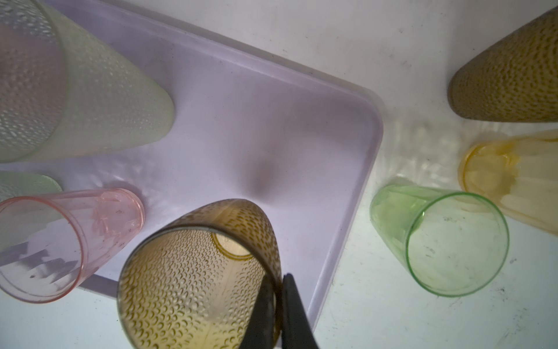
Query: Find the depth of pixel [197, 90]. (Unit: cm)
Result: Its depth is about 19.5 cm.
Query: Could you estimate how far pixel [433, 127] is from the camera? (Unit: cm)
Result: Roughly 20.3 cm from the viewpoint.
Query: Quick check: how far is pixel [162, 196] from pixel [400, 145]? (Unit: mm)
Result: 258 mm or so.
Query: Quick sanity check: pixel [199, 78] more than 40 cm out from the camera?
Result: no
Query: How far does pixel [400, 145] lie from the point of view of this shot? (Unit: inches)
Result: Looks like 8.1 in.
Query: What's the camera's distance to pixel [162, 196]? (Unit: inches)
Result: 8.2 in from the camera.
